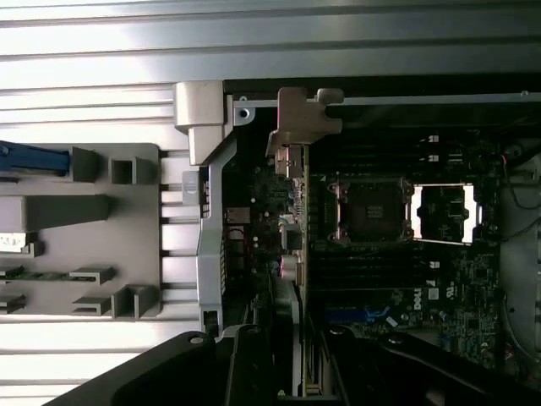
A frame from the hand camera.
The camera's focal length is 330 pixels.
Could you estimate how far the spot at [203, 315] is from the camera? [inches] 9.1 inches from the camera.
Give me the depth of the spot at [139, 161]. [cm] That's 36.1 centimetres.
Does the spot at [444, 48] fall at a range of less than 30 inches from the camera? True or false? true
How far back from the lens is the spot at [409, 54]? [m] The camera is 0.377 metres from the spot at [409, 54].
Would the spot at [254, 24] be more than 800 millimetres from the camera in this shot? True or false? false
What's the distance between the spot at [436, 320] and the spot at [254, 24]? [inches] Roughly 15.8 inches in a straight line.
